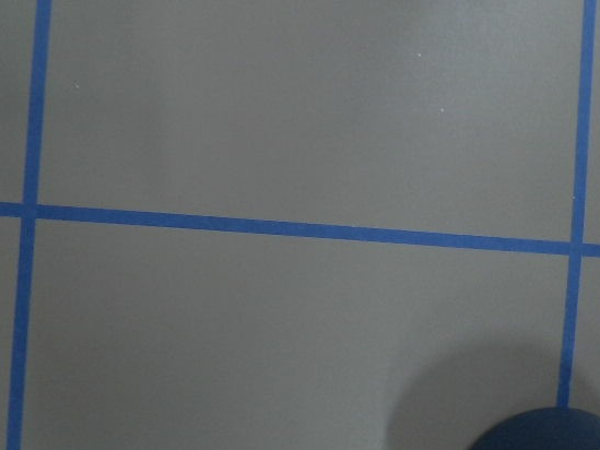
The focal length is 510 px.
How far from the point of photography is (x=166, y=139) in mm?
356

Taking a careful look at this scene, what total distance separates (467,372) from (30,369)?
0.32 metres

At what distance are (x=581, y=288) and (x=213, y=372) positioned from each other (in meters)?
0.28

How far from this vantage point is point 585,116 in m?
0.39

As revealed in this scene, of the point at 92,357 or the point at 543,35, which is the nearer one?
the point at 92,357

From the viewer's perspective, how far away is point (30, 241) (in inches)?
13.59

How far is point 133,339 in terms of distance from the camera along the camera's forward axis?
35.4 cm

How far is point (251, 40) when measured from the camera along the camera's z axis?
36.3 cm

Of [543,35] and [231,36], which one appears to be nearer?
[231,36]

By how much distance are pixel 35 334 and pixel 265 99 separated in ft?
0.76

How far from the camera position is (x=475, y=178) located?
383 mm

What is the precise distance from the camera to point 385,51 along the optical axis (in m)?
0.37

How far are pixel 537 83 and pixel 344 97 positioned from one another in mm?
146

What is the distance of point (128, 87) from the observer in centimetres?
35.3

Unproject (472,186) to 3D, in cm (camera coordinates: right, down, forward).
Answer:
(12.8, -2.9, 38.3)

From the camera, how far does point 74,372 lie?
1.146ft

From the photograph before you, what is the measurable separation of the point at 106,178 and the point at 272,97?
13.0cm

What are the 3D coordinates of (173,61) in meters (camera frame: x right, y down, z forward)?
(-0.089, -0.115, 0.357)

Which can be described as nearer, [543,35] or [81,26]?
[81,26]

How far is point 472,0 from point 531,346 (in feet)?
0.86

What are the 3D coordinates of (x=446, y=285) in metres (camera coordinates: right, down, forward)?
(0.109, 0.045, 0.381)
